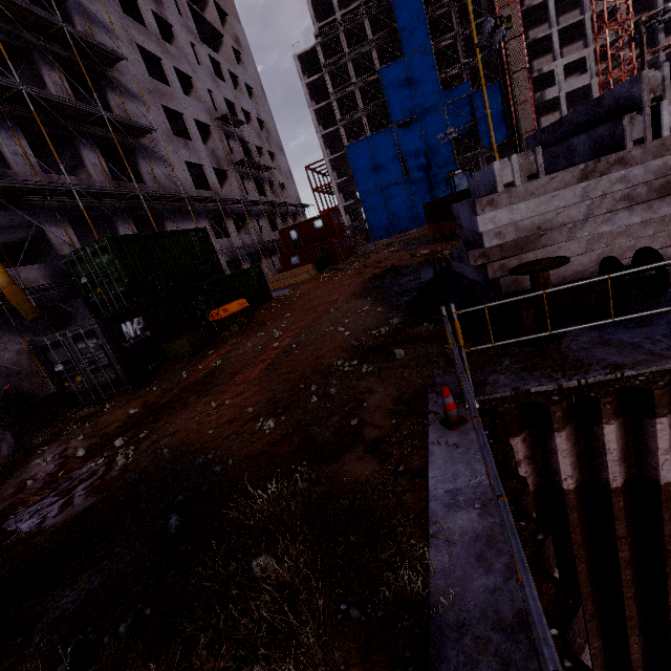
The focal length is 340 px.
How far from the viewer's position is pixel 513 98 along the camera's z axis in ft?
68.3

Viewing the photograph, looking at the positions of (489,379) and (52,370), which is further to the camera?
(52,370)

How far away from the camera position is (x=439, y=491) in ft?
10.6

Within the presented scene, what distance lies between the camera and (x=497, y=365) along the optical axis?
512 cm

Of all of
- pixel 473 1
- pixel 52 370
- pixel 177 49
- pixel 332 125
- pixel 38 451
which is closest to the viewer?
pixel 38 451

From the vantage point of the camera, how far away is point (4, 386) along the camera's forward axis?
40.7 ft

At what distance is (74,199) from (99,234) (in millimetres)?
3593

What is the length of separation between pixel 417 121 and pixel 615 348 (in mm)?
58883

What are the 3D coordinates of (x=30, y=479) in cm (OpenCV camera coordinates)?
(-636, 301, 701)

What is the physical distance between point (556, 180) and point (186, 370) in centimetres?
1143

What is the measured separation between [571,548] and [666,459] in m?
1.71

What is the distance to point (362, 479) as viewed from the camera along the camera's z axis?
3730mm

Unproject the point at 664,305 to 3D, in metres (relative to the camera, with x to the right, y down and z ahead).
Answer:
(5.10, -0.46, 5.20)

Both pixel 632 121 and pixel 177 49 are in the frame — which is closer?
pixel 632 121

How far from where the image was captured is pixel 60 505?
5566 millimetres

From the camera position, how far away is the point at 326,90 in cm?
6097

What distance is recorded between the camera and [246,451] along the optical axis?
5152 millimetres

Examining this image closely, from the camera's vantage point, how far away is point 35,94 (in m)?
14.6

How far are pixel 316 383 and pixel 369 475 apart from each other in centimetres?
324

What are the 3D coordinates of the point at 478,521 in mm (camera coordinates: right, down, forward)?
(1201, 1562, 2816)

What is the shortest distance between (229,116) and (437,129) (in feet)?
115

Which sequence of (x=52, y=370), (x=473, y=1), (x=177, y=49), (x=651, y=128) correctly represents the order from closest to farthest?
(x=651, y=128)
(x=52, y=370)
(x=177, y=49)
(x=473, y=1)

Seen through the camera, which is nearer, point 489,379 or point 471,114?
point 489,379
